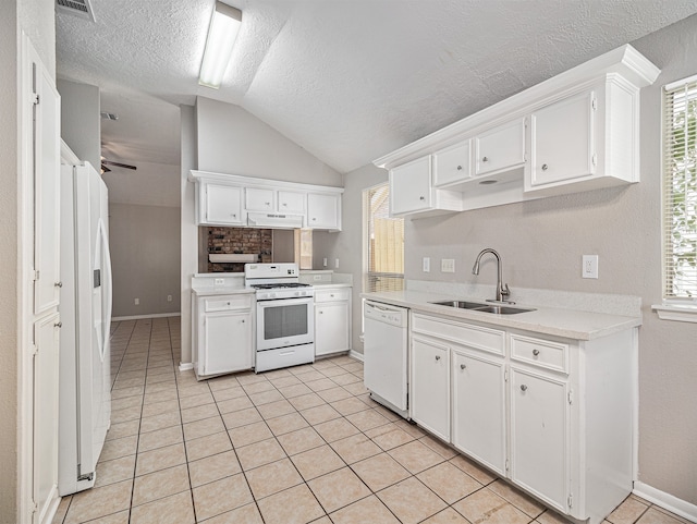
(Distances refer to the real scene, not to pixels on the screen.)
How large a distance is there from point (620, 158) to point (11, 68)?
8.54ft

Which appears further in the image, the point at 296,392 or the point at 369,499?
the point at 296,392

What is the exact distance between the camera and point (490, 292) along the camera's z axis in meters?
2.57

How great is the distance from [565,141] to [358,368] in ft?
9.81

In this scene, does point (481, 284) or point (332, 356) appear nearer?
point (481, 284)

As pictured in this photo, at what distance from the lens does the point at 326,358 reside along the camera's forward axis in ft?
13.9

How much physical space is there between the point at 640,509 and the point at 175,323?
22.8ft

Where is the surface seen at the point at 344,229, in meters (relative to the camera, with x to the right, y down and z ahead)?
(-0.05, -0.44, 4.57)

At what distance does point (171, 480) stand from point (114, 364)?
2817mm

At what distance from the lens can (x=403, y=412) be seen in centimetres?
260

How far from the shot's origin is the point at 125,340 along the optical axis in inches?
206

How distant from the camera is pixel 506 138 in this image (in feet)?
6.85

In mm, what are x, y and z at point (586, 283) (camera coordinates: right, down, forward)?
(1406, 129, 1990)

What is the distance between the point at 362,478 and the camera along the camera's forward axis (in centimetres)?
195

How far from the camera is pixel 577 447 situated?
1510 millimetres

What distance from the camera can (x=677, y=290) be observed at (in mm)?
1668

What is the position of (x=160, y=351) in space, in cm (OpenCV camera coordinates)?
(-260, 124, 466)

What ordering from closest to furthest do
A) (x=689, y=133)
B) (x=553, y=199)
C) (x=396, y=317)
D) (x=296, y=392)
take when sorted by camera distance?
(x=689, y=133)
(x=553, y=199)
(x=396, y=317)
(x=296, y=392)

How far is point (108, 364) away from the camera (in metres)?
2.52

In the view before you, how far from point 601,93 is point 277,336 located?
3.40m

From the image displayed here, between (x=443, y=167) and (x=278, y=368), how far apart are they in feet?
9.11

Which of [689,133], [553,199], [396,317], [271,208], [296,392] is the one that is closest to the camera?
[689,133]

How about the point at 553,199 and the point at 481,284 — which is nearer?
the point at 553,199
